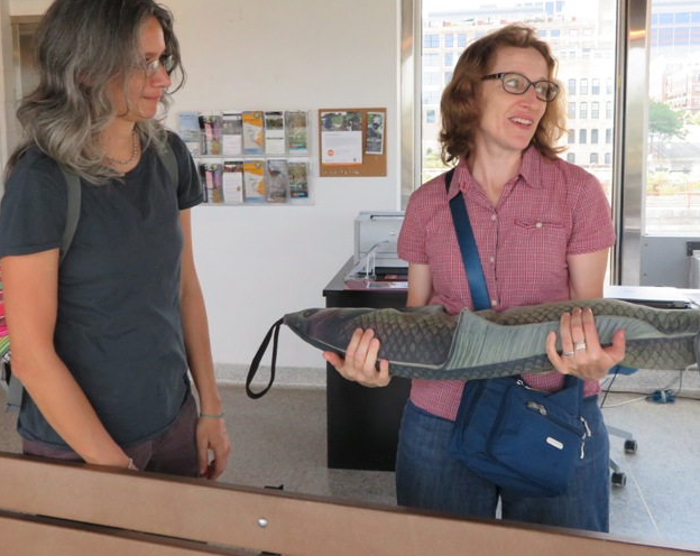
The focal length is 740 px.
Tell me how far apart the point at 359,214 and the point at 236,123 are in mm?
1030

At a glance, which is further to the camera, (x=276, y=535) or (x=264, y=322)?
(x=264, y=322)

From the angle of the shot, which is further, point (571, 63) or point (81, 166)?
point (571, 63)

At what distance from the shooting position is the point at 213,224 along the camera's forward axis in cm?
466

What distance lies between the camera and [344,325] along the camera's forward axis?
132 cm

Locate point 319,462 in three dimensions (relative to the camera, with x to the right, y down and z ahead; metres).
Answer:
(-0.15, 0.89, 3.61)

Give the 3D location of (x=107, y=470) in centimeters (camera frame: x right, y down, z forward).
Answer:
(-39, 31, 121)

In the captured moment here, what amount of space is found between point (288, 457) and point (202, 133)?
210 centimetres

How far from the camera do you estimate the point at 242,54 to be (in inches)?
176

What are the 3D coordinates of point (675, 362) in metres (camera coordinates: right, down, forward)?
(0.52, 0.14, 1.18)

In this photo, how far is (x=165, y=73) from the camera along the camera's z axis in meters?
1.43

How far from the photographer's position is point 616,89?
4.47m

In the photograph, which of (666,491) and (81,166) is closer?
(81,166)

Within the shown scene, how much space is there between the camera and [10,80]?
5.45m

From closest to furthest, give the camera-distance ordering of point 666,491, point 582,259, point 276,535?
point 276,535
point 582,259
point 666,491

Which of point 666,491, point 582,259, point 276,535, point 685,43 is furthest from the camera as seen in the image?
point 685,43

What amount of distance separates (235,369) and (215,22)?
2.14 m

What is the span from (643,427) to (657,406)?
38cm

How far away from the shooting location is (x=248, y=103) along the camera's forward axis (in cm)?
452

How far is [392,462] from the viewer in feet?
11.3

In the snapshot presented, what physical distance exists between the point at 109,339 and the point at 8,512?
1.06ft

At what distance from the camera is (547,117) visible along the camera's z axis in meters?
1.60

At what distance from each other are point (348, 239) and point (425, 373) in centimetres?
326
